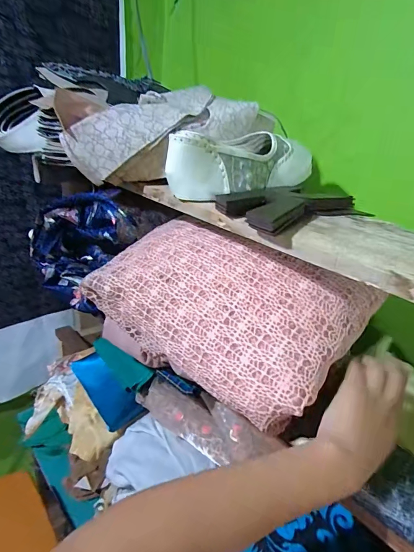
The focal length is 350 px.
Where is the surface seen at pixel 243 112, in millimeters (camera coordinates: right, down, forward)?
(54, -241, 516)

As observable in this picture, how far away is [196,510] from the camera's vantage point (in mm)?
252

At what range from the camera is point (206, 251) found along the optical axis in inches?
16.47

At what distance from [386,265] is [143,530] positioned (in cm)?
26.6

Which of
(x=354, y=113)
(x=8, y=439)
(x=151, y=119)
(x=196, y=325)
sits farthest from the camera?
(x=8, y=439)

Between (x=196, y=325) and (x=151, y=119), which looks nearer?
(x=196, y=325)

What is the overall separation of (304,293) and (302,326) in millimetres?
39

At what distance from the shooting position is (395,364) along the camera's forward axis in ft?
1.211

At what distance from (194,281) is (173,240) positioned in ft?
0.265

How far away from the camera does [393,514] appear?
0.296 metres

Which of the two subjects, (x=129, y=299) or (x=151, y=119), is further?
(x=151, y=119)

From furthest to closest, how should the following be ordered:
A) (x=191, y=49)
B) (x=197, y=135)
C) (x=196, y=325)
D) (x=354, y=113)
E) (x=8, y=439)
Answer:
1. (x=8, y=439)
2. (x=191, y=49)
3. (x=354, y=113)
4. (x=197, y=135)
5. (x=196, y=325)

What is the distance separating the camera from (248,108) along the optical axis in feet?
1.715

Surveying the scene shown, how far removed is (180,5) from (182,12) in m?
0.021

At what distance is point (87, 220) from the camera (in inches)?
21.56

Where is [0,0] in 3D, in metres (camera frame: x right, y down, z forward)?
(-0.412, -0.549, 0.697)

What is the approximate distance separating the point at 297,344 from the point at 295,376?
31mm

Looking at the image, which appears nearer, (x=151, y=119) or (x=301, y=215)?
(x=301, y=215)

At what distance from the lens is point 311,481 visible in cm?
27.4

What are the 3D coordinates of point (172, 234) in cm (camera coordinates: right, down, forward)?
(-4.6, -5.5, 46.4)

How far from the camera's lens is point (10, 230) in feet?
2.793

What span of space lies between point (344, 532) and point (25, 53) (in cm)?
101.1

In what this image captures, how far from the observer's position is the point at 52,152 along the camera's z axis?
0.628m
